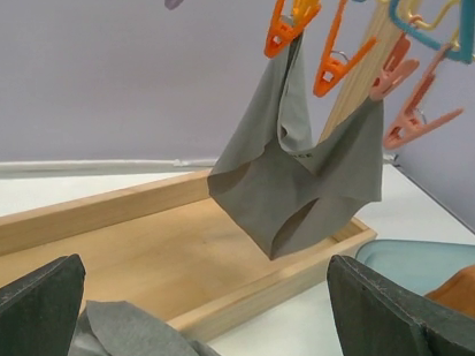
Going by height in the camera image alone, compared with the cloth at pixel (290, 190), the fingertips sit lower.
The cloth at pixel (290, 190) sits 15.3 in from the gripper's fingertips.
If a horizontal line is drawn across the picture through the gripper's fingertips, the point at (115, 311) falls below it.
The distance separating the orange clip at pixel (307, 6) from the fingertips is 14.8 in.
